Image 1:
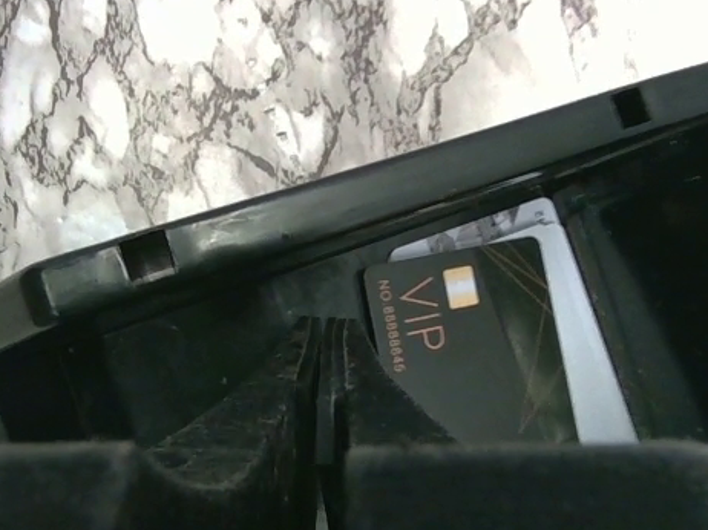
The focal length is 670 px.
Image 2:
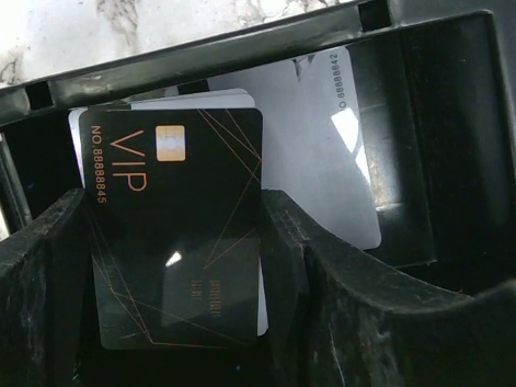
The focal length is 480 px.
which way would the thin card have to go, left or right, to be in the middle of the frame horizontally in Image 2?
Right
